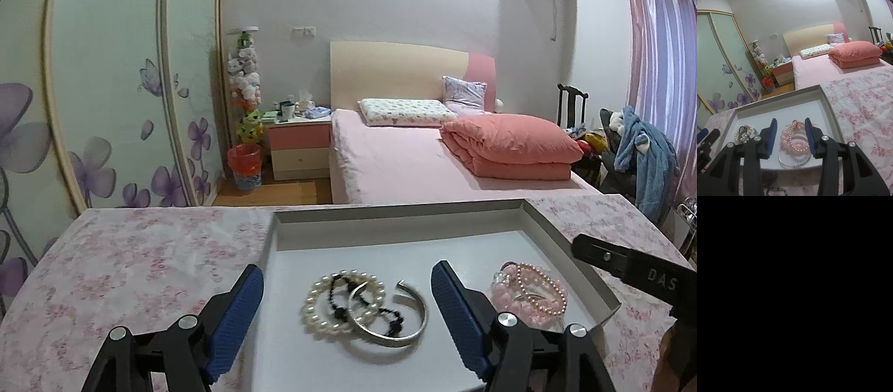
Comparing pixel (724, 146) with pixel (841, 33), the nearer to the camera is pixel (724, 146).
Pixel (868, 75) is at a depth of 10.5 inches.
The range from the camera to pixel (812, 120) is 8.4 inches.
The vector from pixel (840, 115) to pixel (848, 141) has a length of 2.7 inches.
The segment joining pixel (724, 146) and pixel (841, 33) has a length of 98.1 inches.
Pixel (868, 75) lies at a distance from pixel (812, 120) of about 11.4 inches.
